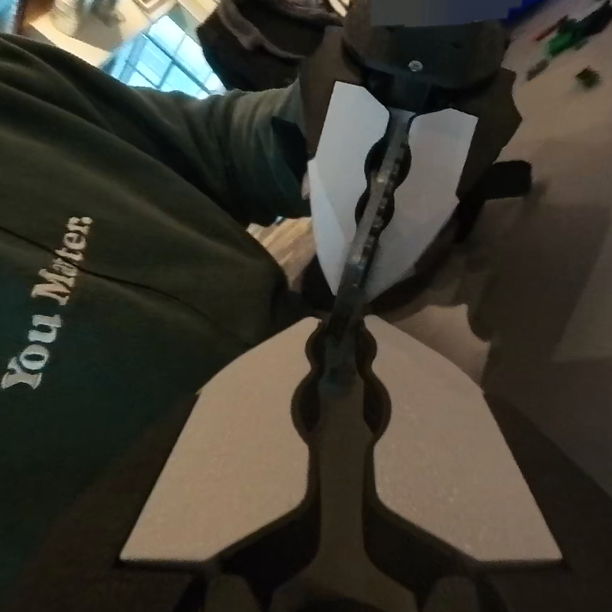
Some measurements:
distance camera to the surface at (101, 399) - 244 mm
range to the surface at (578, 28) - 314 mm
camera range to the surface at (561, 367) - 171 mm
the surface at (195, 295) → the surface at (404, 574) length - 265 mm
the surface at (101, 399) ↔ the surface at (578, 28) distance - 394 mm
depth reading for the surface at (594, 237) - 198 mm
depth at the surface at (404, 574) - 67 mm
